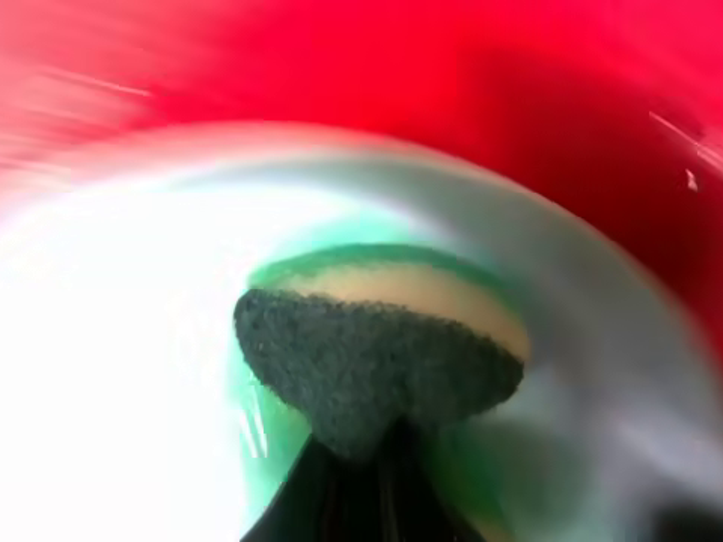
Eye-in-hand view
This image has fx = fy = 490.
the sponge at column 375, row 362 → the point at column 71, row 270 length (meters): 0.06
distance from the point at column 601, row 161 to the point at column 54, row 73 (meters): 0.11
the sponge at column 375, row 362 distance from viewpoint (meters): 0.09
the point at column 687, row 146 z distance from camera (meters): 0.10
estimated depth of the point at column 440, row 319 (meters): 0.09
measured depth of the point at column 487, row 112 (meters): 0.10
camera depth of the point at column 341, row 190 (meters): 0.09
